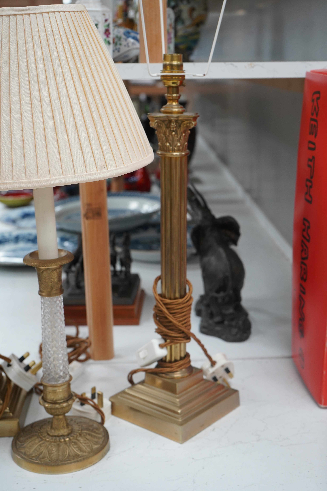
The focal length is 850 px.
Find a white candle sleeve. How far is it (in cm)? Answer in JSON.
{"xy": [45, 223], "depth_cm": 97.2}
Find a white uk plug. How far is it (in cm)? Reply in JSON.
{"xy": [91, 409], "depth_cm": 111.7}
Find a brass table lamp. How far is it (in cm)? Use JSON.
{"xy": [175, 375], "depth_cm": 110.1}
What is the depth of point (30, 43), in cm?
84.5
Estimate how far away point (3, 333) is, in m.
1.371
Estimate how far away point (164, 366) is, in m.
1.104
